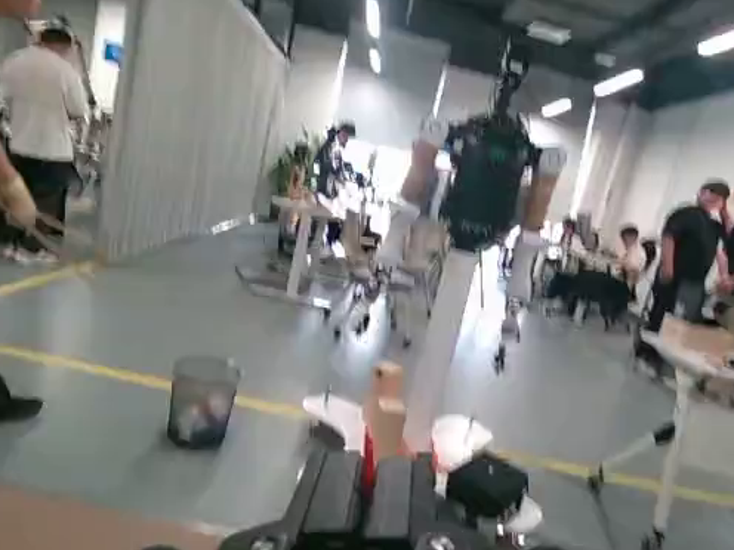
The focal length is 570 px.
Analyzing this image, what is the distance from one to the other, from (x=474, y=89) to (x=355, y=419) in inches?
223.49

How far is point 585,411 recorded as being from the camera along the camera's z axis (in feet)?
11.346

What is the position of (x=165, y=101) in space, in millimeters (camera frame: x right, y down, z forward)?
(-1679, -1450, 4965)

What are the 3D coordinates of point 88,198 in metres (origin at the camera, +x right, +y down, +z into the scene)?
(-3.130, -0.852, 6.694)

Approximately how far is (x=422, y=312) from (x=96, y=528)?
4.706 metres

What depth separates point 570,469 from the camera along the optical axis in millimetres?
2629

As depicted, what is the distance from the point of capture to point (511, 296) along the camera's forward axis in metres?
2.111

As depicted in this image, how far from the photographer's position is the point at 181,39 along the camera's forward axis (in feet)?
16.356

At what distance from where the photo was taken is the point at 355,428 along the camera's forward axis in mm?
2286

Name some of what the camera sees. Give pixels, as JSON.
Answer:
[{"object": "thin red stick", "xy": [367, 463]}]

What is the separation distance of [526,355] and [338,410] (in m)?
2.527

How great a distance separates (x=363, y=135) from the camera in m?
7.185

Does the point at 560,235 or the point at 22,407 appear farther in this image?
the point at 560,235

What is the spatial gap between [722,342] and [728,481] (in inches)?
51.17

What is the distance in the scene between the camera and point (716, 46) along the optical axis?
4591 mm

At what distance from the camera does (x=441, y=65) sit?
697.3 centimetres

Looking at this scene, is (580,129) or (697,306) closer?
(697,306)

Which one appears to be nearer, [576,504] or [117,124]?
[576,504]
